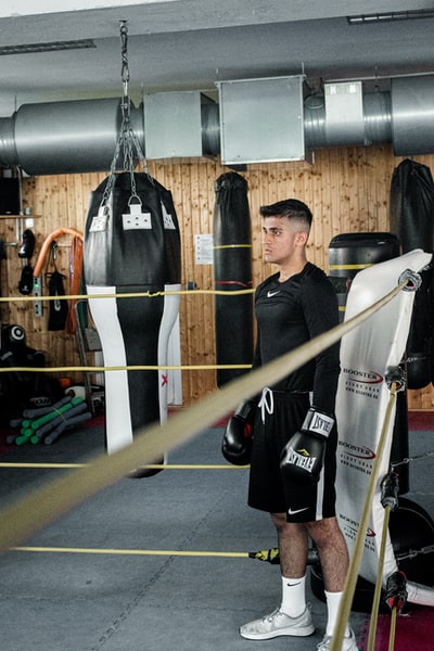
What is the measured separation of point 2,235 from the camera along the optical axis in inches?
343

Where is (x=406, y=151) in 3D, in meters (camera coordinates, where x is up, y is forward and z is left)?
(1.26, 5.93, -1.37)

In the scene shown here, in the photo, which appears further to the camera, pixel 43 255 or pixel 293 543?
pixel 43 255

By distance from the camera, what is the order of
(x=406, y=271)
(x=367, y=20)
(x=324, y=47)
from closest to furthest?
(x=406, y=271) → (x=367, y=20) → (x=324, y=47)

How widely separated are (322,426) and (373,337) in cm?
51

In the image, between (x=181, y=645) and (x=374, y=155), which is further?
(x=374, y=155)

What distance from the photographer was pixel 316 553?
3314mm

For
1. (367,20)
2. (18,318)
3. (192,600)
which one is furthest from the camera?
(18,318)

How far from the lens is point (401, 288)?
2.55 m

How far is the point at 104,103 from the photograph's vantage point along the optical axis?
5.95 metres

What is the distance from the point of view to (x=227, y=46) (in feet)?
18.6

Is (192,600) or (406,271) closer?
(406,271)

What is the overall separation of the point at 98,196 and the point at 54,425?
390 centimetres

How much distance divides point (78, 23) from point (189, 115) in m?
2.30

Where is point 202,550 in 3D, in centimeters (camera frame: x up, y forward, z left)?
(-114, 416, 7)

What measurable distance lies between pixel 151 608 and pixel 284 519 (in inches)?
31.8

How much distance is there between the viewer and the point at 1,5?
361cm

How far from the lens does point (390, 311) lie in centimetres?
290

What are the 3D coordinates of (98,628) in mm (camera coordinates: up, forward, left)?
(-1188, 3215, 465)

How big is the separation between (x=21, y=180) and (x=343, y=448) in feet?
20.5

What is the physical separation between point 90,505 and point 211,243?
3.73 meters

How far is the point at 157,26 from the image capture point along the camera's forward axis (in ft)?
12.8

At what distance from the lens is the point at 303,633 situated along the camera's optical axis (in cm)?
308
